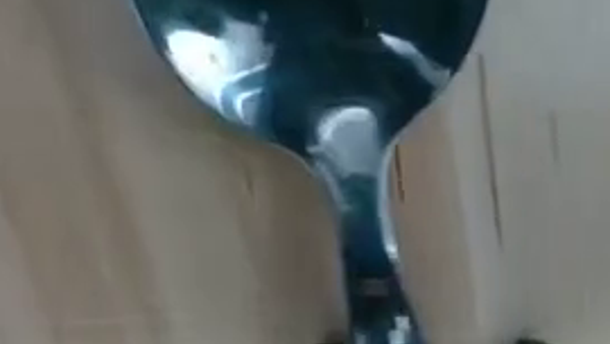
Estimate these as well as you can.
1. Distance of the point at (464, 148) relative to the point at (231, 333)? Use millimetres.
40 mm
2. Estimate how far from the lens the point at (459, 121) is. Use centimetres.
9.1 cm
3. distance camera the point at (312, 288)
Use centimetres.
9.8 cm
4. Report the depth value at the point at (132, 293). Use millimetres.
100 mm
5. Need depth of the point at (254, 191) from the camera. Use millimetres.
95 mm
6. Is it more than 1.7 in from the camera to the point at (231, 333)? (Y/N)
Y
